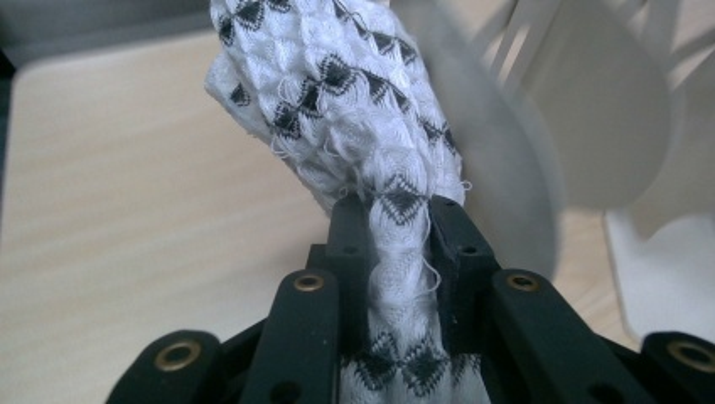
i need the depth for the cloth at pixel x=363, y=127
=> 9.5 centimeters
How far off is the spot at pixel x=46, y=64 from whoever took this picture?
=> 32.7 centimeters
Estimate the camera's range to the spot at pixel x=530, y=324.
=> 6.1 centimeters
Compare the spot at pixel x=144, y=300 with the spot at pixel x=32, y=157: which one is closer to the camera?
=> the spot at pixel x=144, y=300
